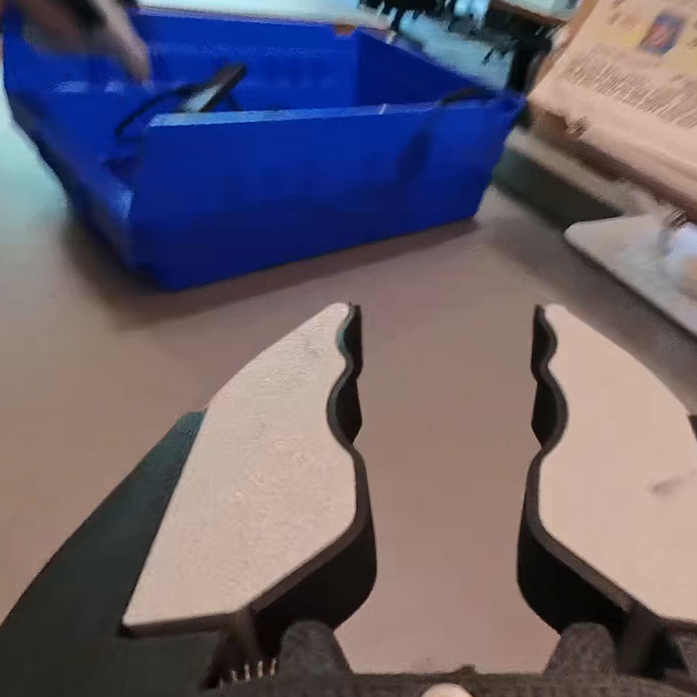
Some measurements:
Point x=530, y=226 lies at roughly 46.1 centimeters from the camera.
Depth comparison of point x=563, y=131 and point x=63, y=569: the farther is point x=563, y=131.
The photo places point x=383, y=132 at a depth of 33.3 centimeters.
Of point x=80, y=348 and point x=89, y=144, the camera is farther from point x=89, y=144.
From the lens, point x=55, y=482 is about 23.3 centimeters away.
